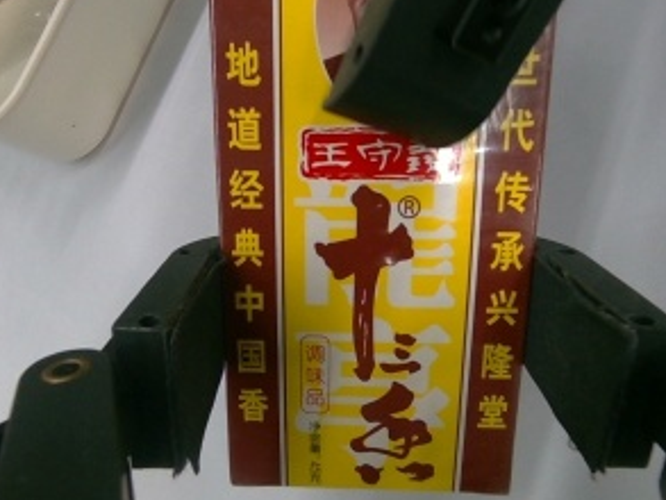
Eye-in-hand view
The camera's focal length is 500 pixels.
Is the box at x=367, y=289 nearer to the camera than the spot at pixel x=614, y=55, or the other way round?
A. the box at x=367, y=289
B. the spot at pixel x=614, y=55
A. the box at x=367, y=289
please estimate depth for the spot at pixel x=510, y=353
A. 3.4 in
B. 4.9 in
A. 3.4 in
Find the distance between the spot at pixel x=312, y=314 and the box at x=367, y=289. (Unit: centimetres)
1.0 cm
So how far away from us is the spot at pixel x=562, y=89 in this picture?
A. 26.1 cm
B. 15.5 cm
B. 15.5 cm
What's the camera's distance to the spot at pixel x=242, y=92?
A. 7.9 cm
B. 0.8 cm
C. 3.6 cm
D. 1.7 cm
A. 7.9 cm
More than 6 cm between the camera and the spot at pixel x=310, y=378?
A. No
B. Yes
B. Yes
